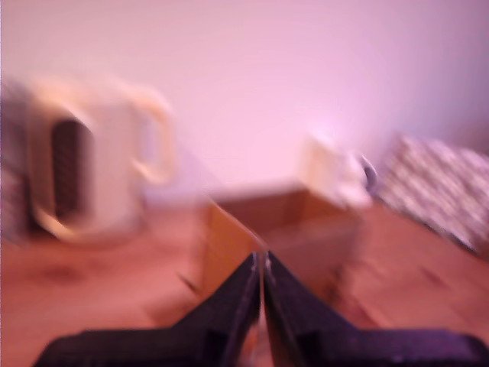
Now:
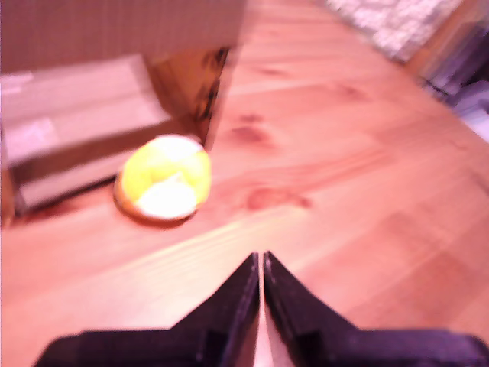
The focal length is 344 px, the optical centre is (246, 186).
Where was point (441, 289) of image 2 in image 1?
out of view
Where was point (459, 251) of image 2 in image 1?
out of view
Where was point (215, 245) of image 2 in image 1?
hidden
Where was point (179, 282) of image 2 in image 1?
out of view
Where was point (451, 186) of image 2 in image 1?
out of view
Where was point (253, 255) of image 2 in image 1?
on the gripper
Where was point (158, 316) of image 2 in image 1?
out of view
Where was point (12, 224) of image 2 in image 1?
hidden
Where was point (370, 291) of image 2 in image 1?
out of view
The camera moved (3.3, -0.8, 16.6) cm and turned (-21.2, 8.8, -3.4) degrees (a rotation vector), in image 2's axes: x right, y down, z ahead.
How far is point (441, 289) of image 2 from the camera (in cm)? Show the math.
In image 1: out of view, so can't triangulate
Depth ≈ 28.2 cm
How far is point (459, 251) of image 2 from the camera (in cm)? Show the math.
In image 1: out of view, so can't triangulate
Depth ≈ 31.8 cm
